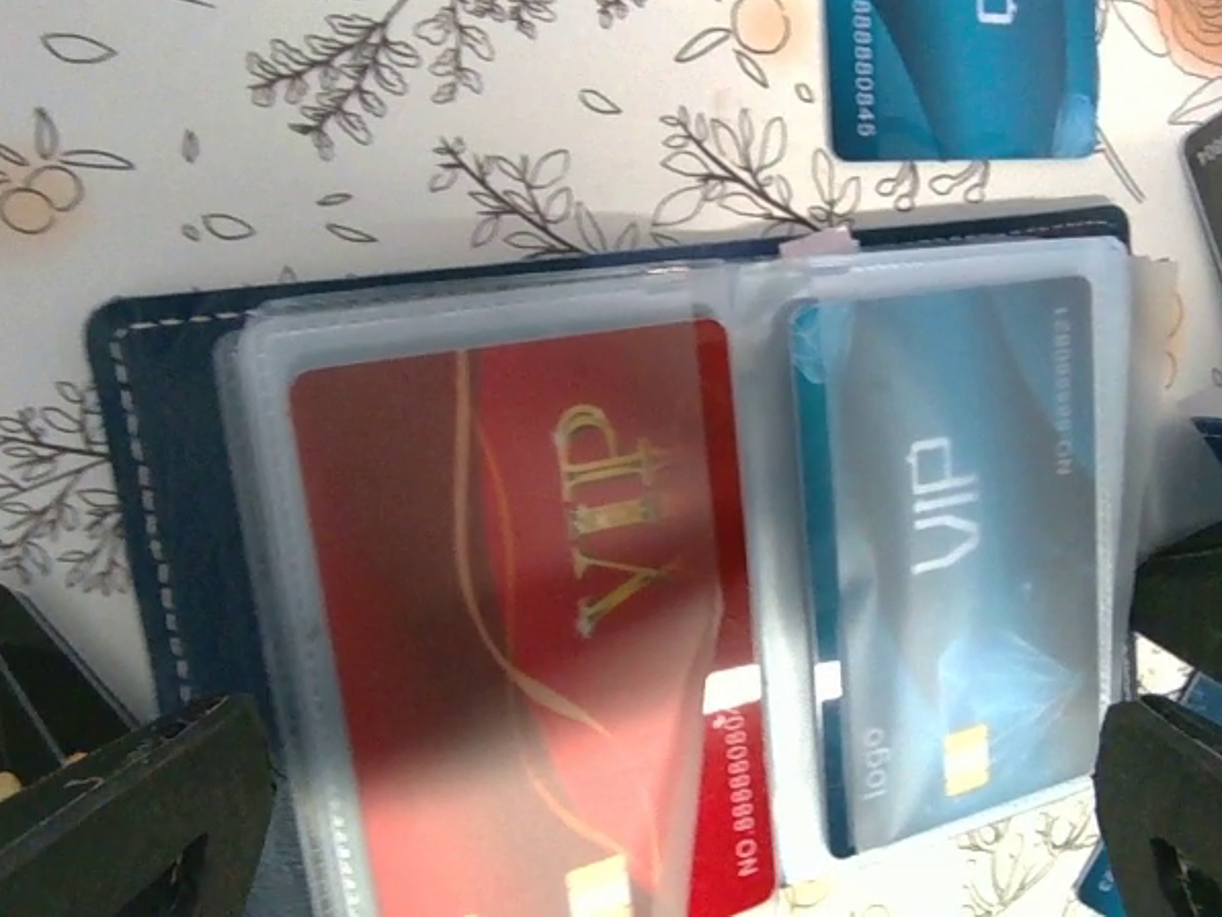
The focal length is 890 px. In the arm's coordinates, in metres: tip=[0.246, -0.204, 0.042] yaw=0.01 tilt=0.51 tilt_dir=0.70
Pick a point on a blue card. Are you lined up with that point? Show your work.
Blue card: at (954, 548)
Where the gripper would land: (616, 668)
Offset right in the image: about 0.056 m
Offset up in the image: about 0.008 m
Image right, in the arm's axes = (cos(yaw), sin(yaw)) = (cos(0.01), sin(0.01)) = (1.000, 0.010)
Image up, in the arm's axes = (-sin(yaw), cos(yaw)) = (-0.010, 1.000)
Move = offset right * image right + offset up * image up = 0.056 * (1.000, 0.010) + 0.008 * (-0.010, 1.000) = (0.056, 0.009) m
Target = tip + move = (0.246, -0.204) + (0.056, 0.009) = (0.302, -0.195) m
Length of the move = sqrt(0.056^2 + 0.009^2) = 0.057 m
Lined up (within 0.02 m)? 0.057 >= 0.02, so no
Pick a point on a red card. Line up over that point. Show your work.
Red card: at (515, 591)
Where the gripper would land: (616, 668)
Offset right in the image: about -0.013 m
Offset up in the image: about 0.011 m
Image right, in the arm's axes = (cos(yaw), sin(yaw)) = (cos(0.01), sin(0.01)) = (1.000, 0.010)
Image up, in the arm's axes = (-sin(yaw), cos(yaw)) = (-0.010, 1.000)
Move = offset right * image right + offset up * image up = -0.013 * (1.000, 0.010) + 0.011 * (-0.010, 1.000) = (-0.013, 0.011) m
Target = tip + move = (0.246, -0.204) + (-0.013, 0.011) = (0.233, -0.193) m
Length of the move = sqrt((-0.013)^2 + 0.011^2) = 0.017 m
Lined up to begin with (within 0.02 m)? 0.017 < 0.02, so yes
